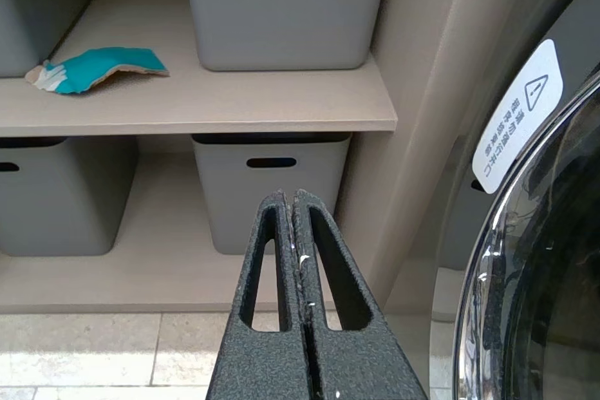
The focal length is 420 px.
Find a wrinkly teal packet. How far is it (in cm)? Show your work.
Location: (69, 76)
Endpoints: (29, 82), (156, 57)
Apparent size = sqrt((156 - 29)^2 + (82 - 57)^2) = 129 px
Physical size ≈ 17.6 cm
Distance = focal length * physical size / apparent size = 420 * 17.6 / 129 = 57.3 cm
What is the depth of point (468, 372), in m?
0.32
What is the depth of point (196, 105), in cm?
52.3
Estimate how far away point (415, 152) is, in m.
0.46
